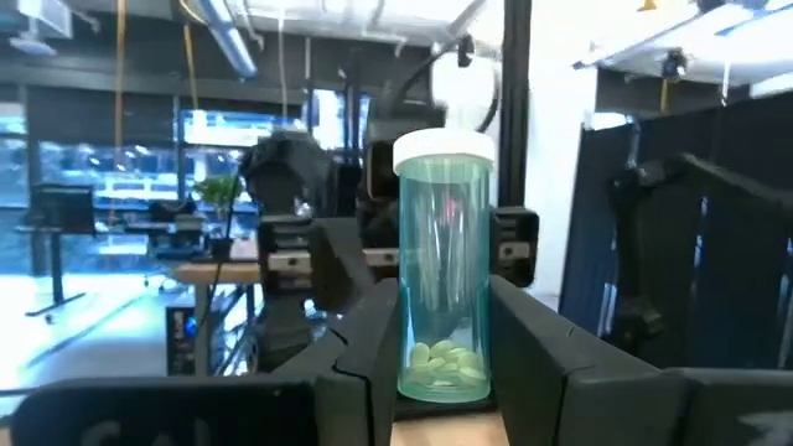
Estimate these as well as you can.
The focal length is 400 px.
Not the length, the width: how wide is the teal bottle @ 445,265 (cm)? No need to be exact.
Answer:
Around 2 centimetres across.
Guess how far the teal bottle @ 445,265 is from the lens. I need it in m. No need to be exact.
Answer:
0.10 metres from the camera.
